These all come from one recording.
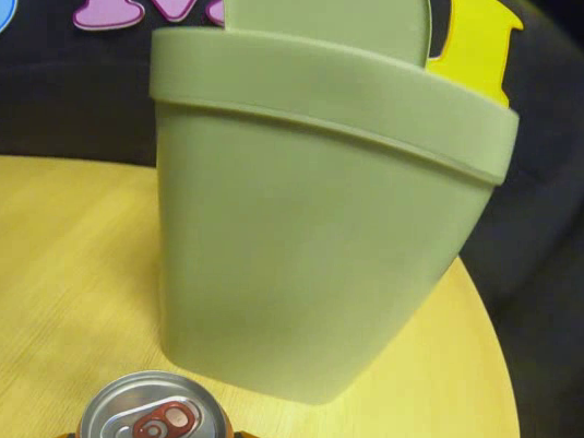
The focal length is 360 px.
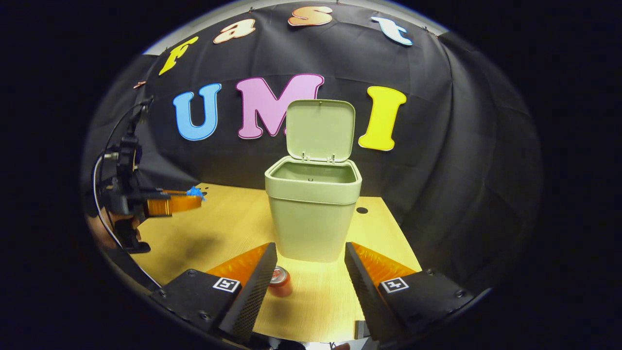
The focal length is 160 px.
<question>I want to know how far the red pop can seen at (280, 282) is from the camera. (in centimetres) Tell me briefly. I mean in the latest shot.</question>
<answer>That's 20.4 centimetres.</answer>
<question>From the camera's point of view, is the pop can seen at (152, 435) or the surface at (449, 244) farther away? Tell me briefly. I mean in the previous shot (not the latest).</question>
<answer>That's the surface at (449, 244).</answer>
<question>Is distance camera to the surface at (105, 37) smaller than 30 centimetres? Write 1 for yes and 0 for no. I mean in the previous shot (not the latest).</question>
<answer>0</answer>
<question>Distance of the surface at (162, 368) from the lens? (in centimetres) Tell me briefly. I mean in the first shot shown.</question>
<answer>The camera is 24.5 centimetres from the surface at (162, 368).</answer>
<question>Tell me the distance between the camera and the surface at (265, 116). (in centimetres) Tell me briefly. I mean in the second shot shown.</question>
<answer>54.1 centimetres, roughly.</answer>
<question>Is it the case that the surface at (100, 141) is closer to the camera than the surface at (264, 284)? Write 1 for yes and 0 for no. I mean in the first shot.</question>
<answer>0</answer>
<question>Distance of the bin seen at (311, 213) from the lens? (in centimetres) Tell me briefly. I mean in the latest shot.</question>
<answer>Looks like 29.1 centimetres.</answer>
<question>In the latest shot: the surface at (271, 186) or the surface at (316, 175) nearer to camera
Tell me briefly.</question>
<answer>It looks like the surface at (271, 186) is nearer.</answer>
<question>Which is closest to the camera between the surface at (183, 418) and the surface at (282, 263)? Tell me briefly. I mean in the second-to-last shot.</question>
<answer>The closer one is the surface at (183, 418).</answer>
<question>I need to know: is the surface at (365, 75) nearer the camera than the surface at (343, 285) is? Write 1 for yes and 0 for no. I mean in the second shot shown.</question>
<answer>0</answer>
